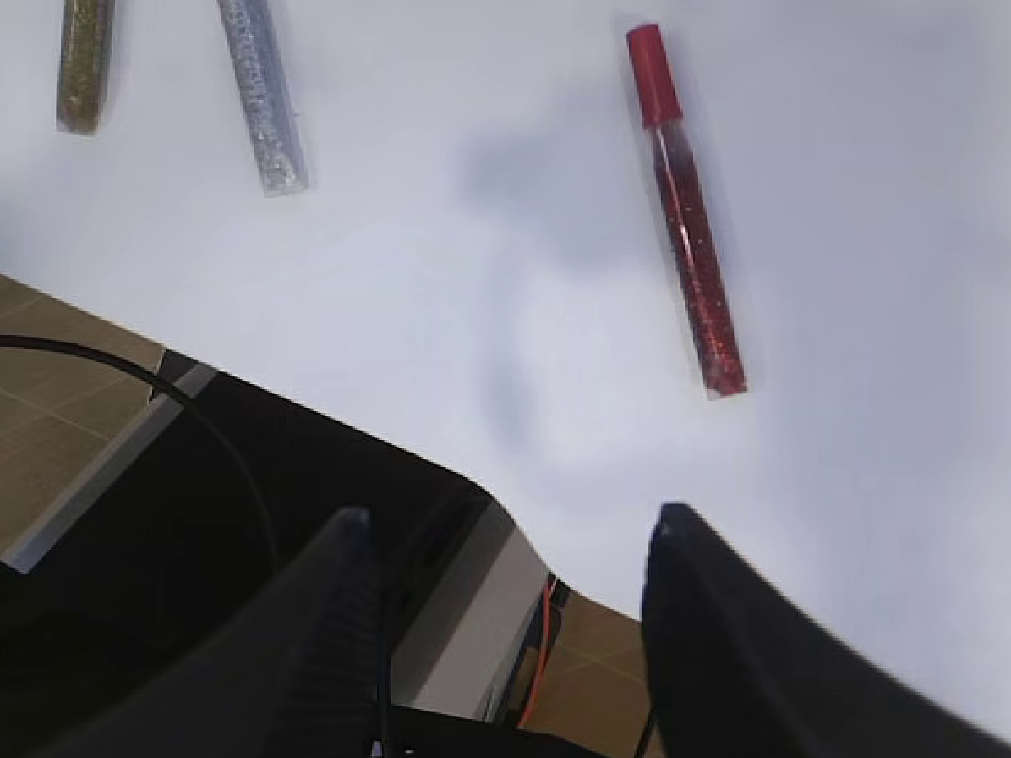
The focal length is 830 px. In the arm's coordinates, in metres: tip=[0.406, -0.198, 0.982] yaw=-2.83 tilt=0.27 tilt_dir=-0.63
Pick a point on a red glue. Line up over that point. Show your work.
Red glue: pixel (687, 210)
Where the gripper would land: (578, 317)
Error right in the picture ~ 0.036 m
Error up in the picture ~ 0.040 m
Picture right, in the arm's axes = (cos(yaw), sin(yaw)) = (cos(-2.83), sin(-2.83)) = (-0.952, -0.307)
Picture up, in the arm's axes = (-sin(yaw), cos(yaw)) = (0.307, -0.952)
Move = error right * picture right + error up * picture up = 0.036 * (-0.952, -0.307) + 0.040 * (0.307, -0.952) = (-0.022, -0.049) m
New position = tip + move = (0.406, -0.198) + (-0.022, -0.049) = (0.384, -0.247) m
Length of the move = sqrt((-0.022)**2 + (-0.049)**2) = 0.054 m
Lined up already (within 0.02 m)? 0.054 >= 0.02, so no
